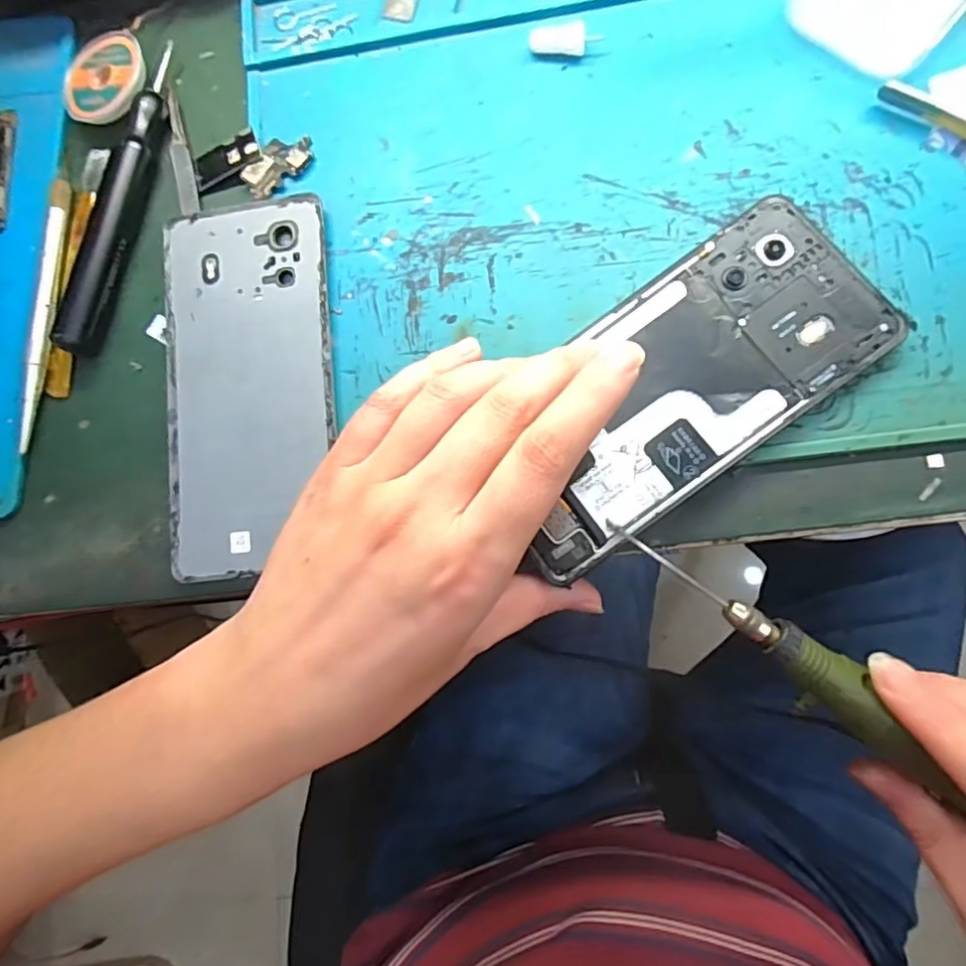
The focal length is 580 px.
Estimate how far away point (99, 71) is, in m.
0.26
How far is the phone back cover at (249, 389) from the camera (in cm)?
24.5
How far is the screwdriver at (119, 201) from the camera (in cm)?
25.6
